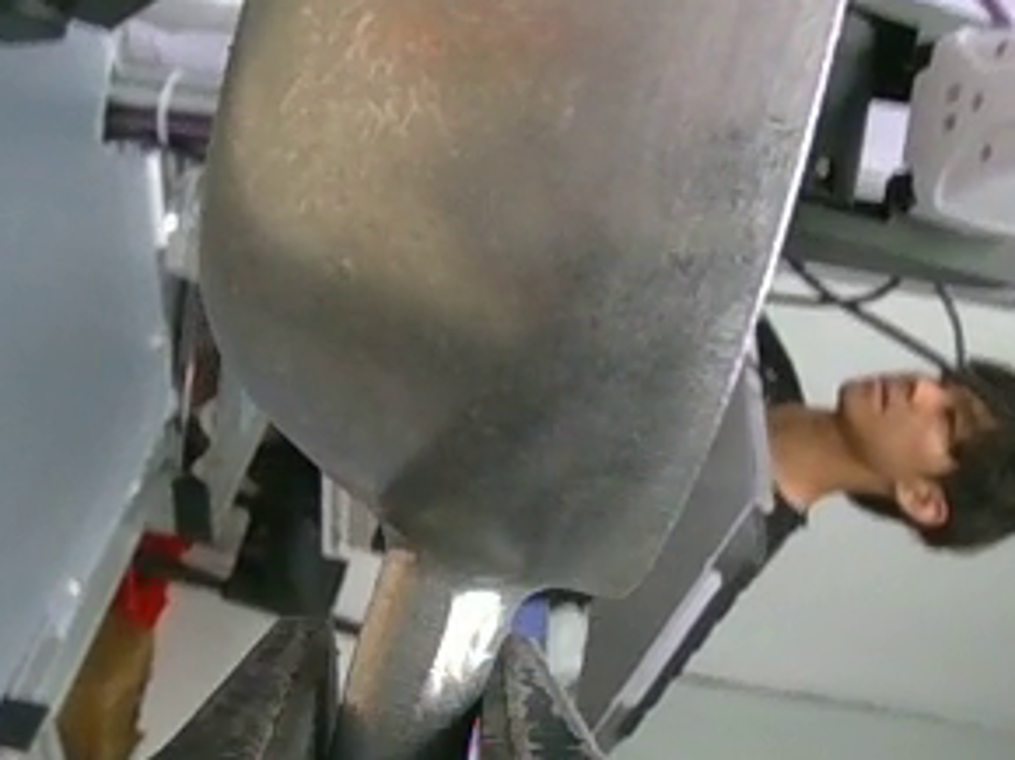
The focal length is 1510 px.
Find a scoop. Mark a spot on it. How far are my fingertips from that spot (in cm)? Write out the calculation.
Where the fingertips would meet: at (407, 642), depth ≈ 14.8 cm
Scoop: at (523, 92), depth ≈ 9.8 cm
Ahead = object depth − fingertip depth = 9.8 − 14.8 = -5.0 cm
Right of the fingertips ≈ 1.0 cm
Down from the fingertips ≈ -4.4 cm
Distance = √(ahead² + right² + down²) = √((-5.0)² + 1.0² + (-4.4)²) = 6.7 cm
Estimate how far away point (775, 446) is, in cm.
180.7
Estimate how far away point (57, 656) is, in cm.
86.0
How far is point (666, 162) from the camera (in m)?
0.10
